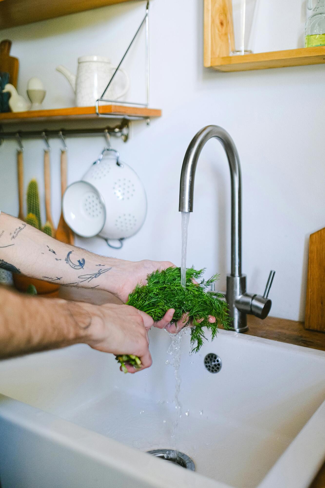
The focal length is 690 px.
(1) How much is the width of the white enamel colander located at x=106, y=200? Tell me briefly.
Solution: Maybe 0.2 m.
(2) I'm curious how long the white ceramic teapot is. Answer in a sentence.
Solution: I'd say 0.2 m.
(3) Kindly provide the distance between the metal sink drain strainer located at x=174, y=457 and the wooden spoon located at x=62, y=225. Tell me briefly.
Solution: roughly 0.8 m
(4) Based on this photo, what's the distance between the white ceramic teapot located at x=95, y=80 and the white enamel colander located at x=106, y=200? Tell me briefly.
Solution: Approximately 0.3 m.
